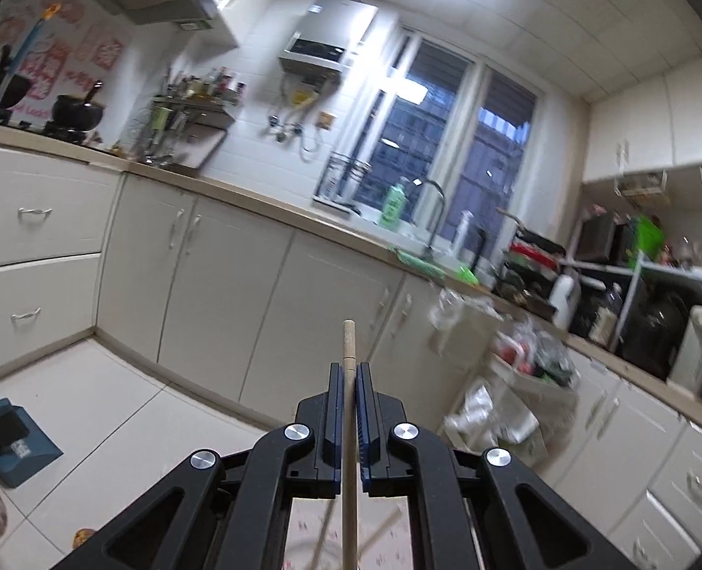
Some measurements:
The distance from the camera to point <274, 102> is 1378 millimetres.
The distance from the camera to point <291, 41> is 1176 millimetres.
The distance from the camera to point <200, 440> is 836 millimetres.
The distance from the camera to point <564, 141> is 1431 millimetres.
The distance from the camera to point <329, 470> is 67 millimetres.
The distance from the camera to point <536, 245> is 1255 millimetres.
